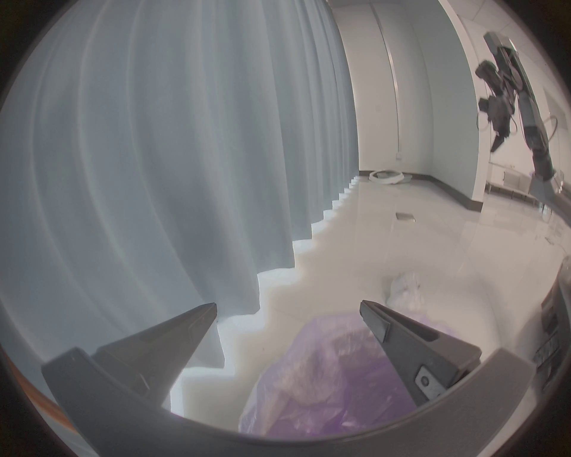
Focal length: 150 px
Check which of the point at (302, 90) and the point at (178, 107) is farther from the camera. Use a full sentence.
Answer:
Measured from the camera, the farther of the point at (302, 90) and the point at (178, 107) is the point at (302, 90).
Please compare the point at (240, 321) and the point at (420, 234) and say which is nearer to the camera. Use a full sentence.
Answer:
Between the point at (240, 321) and the point at (420, 234), the one more in the foreground is the point at (240, 321).
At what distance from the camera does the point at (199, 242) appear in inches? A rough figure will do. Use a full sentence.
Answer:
The camera is separated from the point at (199, 242) by 10 in.
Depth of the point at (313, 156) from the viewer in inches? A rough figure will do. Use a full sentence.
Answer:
The point at (313, 156) is at a depth of 27 in.
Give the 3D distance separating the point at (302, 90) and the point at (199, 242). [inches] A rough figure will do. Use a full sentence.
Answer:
From the point at (302, 90) to the point at (199, 242) it is 27 in.
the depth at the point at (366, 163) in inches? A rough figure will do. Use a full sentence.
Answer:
From the look of it, the point at (366, 163) is 75 in from the camera.
